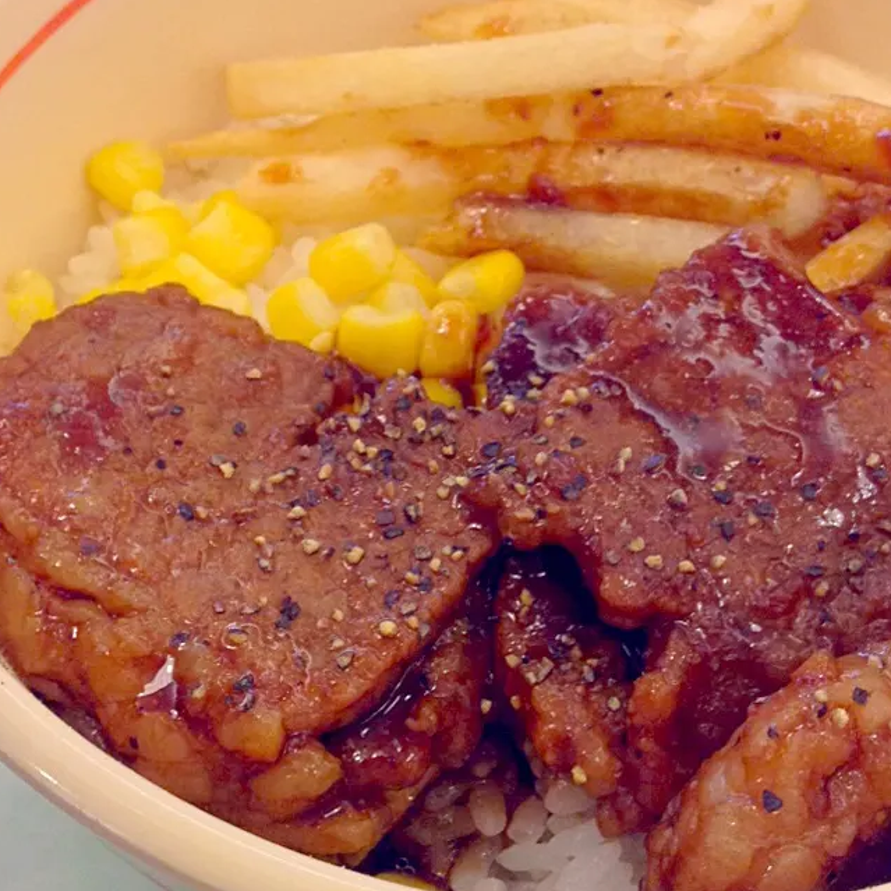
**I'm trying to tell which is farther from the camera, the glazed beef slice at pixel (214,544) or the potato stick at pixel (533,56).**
The potato stick.

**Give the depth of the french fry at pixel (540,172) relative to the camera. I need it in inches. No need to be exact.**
8 in.

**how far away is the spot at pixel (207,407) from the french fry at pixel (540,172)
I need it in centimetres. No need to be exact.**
5 cm.

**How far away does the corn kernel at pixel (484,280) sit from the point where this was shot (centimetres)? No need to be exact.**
21 cm.

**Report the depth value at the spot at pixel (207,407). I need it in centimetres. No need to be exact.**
19 cm.

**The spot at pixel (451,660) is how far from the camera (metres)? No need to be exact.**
0.18 m.

